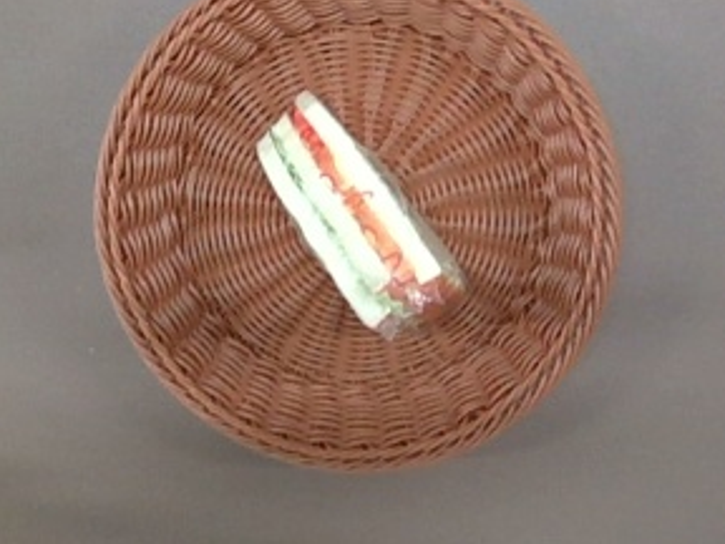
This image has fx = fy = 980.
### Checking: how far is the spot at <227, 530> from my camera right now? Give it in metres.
0.639

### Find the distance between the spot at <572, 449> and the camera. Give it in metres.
0.617

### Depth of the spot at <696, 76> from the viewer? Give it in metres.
0.572

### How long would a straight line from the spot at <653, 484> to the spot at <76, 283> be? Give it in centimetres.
38.7

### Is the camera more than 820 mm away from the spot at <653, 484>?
no

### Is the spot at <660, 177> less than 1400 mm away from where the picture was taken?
yes

